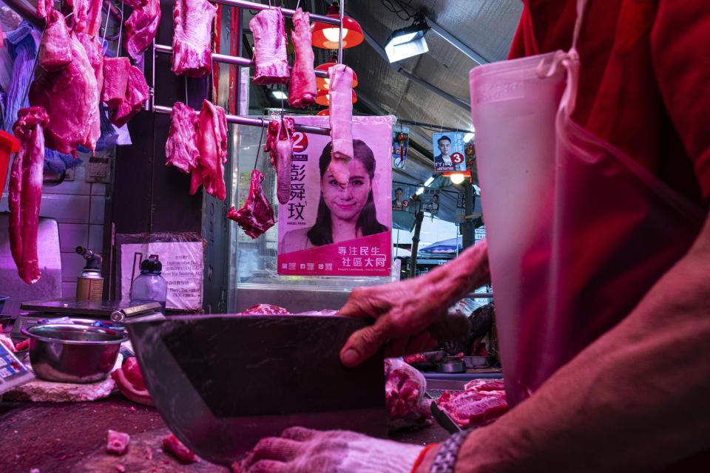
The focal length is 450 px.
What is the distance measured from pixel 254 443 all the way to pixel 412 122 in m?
7.87

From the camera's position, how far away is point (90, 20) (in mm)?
2498

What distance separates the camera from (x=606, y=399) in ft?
1.81

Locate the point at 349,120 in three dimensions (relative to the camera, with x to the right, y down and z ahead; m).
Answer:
(-0.05, -0.96, 3.73)

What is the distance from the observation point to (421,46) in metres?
5.70

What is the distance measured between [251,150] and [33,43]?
197cm

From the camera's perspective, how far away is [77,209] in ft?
13.5

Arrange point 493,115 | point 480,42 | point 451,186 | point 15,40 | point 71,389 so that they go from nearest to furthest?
point 493,115, point 71,389, point 15,40, point 480,42, point 451,186

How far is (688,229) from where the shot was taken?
67 cm

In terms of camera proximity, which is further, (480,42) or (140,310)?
(480,42)

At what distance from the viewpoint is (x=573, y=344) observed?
815mm

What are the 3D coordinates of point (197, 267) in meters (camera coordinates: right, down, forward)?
(-1.25, 0.24, 3.57)

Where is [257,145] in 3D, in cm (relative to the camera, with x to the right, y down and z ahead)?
(-101, -94, 469)

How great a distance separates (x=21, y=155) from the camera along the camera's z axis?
207 cm

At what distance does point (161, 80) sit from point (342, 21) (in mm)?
1577

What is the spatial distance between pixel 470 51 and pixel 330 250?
3557mm

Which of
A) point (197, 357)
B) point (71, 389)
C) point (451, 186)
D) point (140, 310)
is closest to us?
point (197, 357)

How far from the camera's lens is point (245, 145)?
15.4 feet

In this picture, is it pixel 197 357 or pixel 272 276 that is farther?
pixel 272 276

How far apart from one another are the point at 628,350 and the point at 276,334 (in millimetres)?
813

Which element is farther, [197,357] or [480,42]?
[480,42]

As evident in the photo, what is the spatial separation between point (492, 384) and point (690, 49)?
1726 mm

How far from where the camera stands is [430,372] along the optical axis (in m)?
3.73
